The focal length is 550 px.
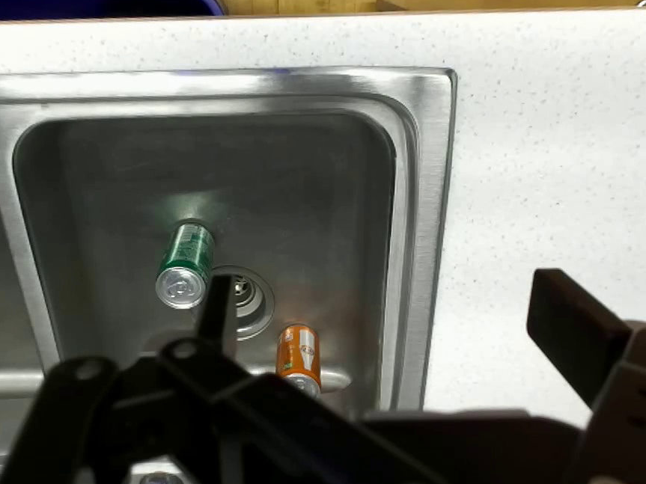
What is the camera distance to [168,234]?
0.652m

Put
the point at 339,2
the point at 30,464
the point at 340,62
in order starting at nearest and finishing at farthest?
the point at 30,464, the point at 340,62, the point at 339,2

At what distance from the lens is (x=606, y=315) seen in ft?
0.445

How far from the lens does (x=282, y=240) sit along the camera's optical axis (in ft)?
2.180

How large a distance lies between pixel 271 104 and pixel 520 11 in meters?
0.215

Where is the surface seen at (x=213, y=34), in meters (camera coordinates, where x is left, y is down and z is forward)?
(0.090, -0.170, 0.442)

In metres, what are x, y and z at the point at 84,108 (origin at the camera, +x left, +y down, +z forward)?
(0.212, -0.120, 0.473)

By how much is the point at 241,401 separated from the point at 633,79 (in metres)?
0.501

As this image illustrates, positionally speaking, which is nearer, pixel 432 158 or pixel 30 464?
pixel 30 464

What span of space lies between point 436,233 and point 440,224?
10mm

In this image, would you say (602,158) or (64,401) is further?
(602,158)

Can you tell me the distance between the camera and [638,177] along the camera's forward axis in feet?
1.711

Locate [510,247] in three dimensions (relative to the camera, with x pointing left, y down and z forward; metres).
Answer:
(-0.181, 0.006, 0.551)

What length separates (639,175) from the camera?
20.47 inches

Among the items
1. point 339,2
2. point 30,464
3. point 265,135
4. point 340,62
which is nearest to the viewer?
point 30,464

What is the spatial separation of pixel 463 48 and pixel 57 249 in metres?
0.452

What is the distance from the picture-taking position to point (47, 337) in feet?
1.869

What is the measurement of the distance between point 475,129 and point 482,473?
442 millimetres

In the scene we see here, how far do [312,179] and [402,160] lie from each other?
14.4 centimetres

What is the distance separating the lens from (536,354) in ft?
2.018

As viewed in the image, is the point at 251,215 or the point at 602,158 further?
the point at 251,215

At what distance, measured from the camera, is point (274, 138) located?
0.594 meters

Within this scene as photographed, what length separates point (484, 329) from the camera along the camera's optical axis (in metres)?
0.597
